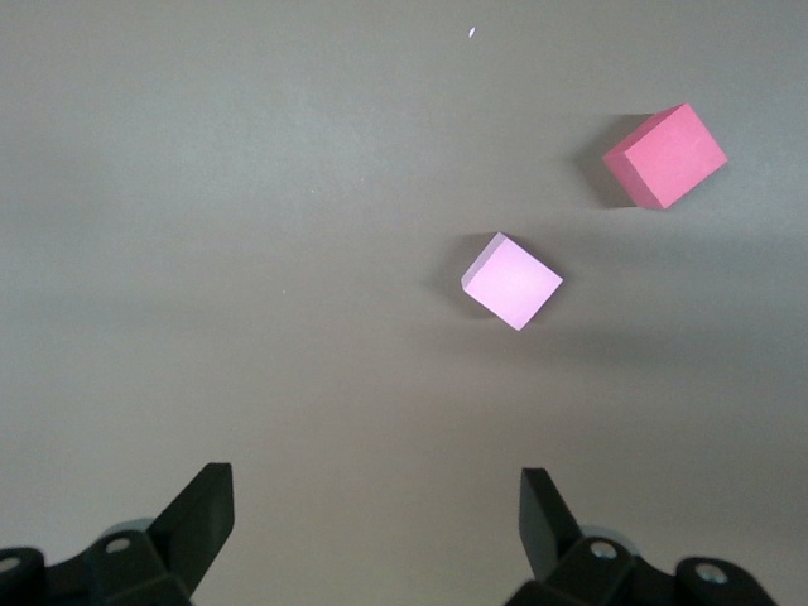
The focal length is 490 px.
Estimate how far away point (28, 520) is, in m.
0.610
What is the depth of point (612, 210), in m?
0.467
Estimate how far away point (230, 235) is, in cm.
50.5
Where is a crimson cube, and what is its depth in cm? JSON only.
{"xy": [665, 155], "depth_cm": 39.6}
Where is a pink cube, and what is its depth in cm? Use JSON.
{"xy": [513, 282], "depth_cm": 43.1}
